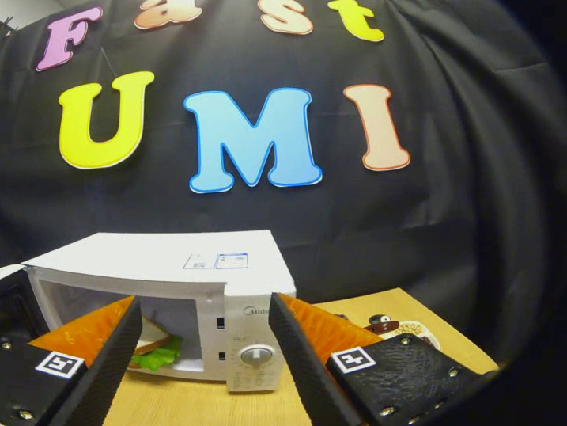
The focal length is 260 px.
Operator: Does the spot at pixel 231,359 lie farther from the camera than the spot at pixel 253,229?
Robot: no
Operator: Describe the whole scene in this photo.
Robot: A white microwave with its door open stands on a light wooden table, with some food inside it. Behind it, large colorful letters spelling "Fast UMI" are fixed to a black backdrop. Two gripper fingers with orange parts and black-and-white markers reach in from the bottom of the view.
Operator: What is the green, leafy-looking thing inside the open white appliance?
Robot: Lettuce
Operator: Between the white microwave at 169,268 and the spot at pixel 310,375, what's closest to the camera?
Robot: the spot at pixel 310,375
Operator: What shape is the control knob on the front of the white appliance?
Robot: The control knob is round.
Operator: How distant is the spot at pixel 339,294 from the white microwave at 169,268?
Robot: 52.4 cm
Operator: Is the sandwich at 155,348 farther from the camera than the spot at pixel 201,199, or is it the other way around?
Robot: the spot at pixel 201,199
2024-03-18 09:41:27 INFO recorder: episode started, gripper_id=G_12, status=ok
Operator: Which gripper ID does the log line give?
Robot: G_12
